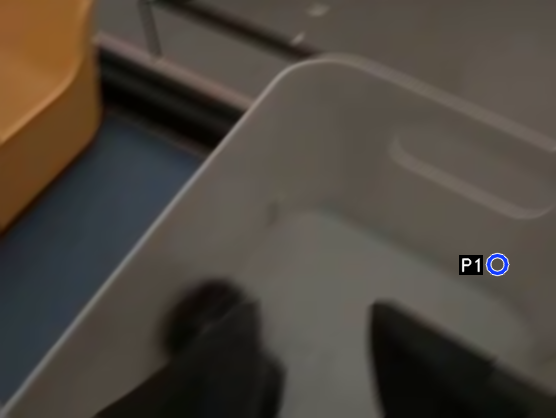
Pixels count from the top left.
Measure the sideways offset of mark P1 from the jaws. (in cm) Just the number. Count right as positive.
+7.9

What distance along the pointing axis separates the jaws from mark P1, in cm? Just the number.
8.6

